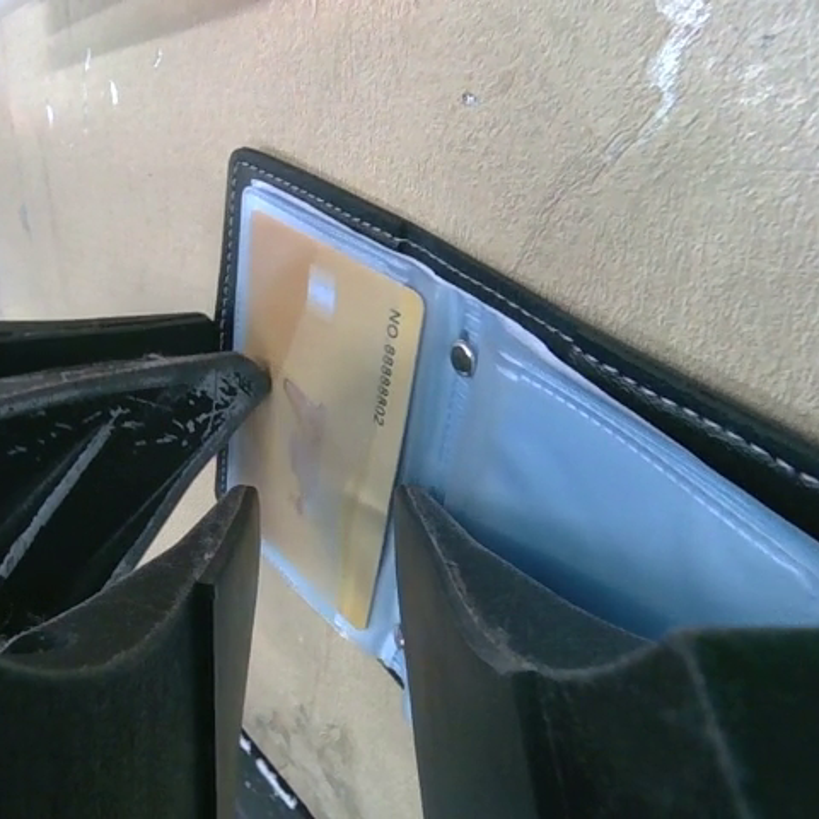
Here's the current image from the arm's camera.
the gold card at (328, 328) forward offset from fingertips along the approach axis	1.2 in
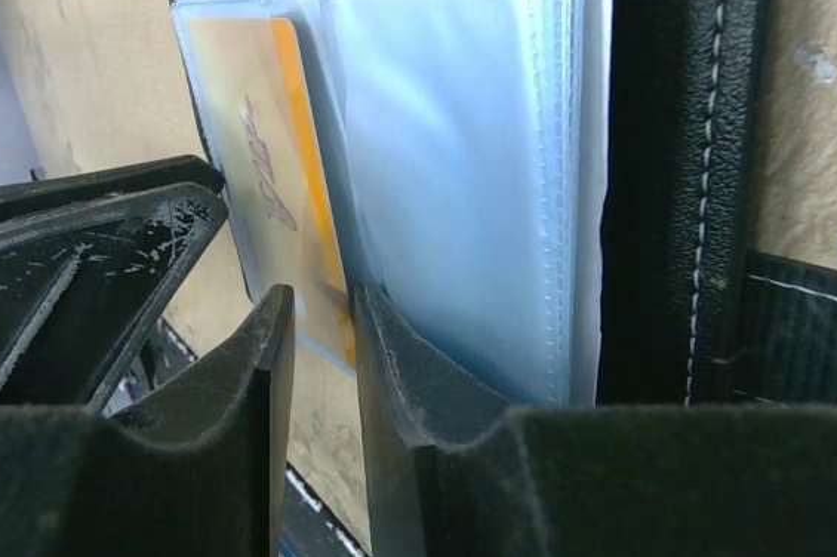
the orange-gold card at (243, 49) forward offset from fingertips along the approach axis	1.5 in
